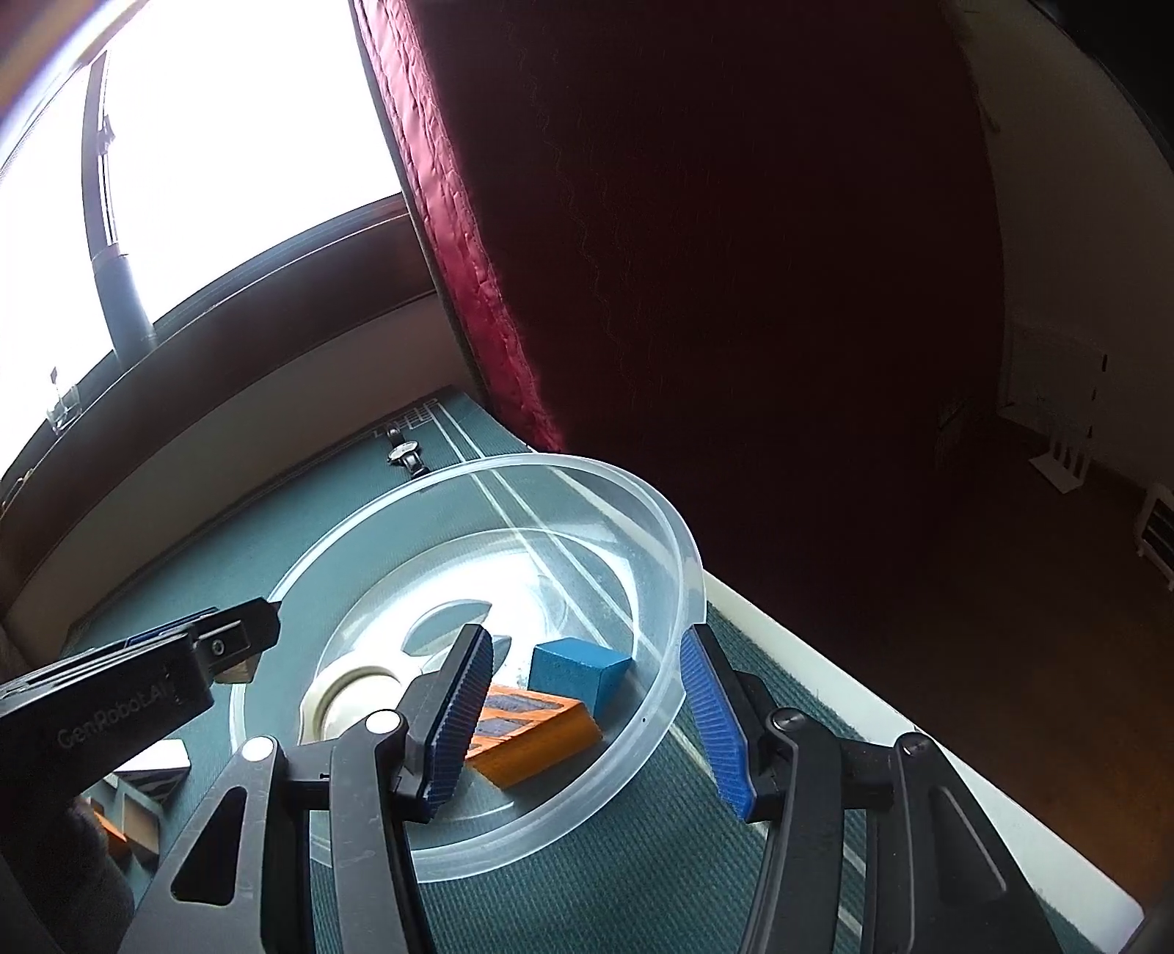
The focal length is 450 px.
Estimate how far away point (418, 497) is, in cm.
27.1
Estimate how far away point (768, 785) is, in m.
0.064
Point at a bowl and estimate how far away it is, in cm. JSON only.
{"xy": [536, 548], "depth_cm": 24.9}
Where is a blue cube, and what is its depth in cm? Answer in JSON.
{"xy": [580, 671], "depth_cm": 15.7}
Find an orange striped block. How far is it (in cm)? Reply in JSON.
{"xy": [523, 733], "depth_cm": 12.9}
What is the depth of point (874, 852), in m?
0.052
